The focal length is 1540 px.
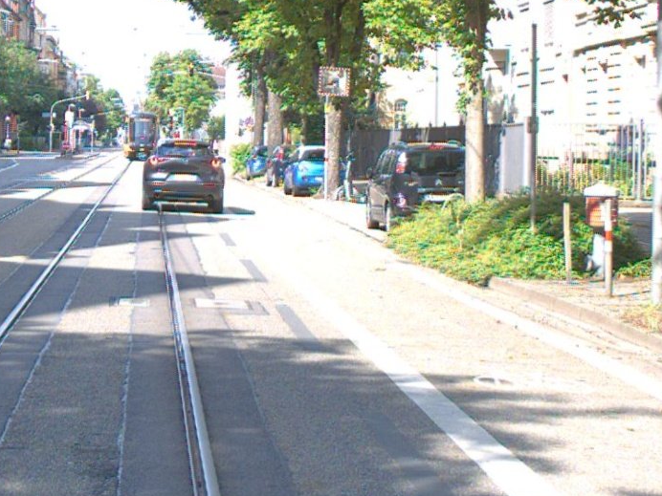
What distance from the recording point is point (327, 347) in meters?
12.0

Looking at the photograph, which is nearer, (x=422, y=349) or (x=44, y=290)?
(x=422, y=349)

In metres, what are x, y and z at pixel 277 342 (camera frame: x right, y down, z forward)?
(-0.42, 0.70, 12.21)

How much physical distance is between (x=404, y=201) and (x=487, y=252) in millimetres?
8066

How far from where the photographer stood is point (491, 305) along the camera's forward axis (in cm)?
1643

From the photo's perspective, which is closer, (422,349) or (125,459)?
(125,459)

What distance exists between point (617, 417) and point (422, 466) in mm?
2251

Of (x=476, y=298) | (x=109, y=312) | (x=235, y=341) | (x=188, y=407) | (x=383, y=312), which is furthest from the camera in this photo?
(x=476, y=298)

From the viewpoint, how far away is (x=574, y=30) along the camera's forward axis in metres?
56.6

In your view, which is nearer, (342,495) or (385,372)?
(342,495)

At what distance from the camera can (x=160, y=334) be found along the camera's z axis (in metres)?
12.4

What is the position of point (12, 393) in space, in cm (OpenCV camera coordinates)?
(-192, 85, 927)

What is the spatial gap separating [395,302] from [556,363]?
420 centimetres

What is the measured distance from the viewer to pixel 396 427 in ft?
28.6

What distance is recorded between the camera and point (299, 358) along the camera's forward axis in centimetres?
1139

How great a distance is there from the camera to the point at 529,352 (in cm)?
1256

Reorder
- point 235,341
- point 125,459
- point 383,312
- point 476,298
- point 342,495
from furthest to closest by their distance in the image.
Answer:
1. point 476,298
2. point 383,312
3. point 235,341
4. point 125,459
5. point 342,495

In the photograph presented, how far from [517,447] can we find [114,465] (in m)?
2.23

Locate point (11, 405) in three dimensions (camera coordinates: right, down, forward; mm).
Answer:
(-1859, 886, 8963)

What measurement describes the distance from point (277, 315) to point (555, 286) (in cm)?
446

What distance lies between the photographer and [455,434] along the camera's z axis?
861 centimetres

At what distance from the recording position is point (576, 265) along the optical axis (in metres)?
19.2

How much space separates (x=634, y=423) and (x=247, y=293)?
7117 mm
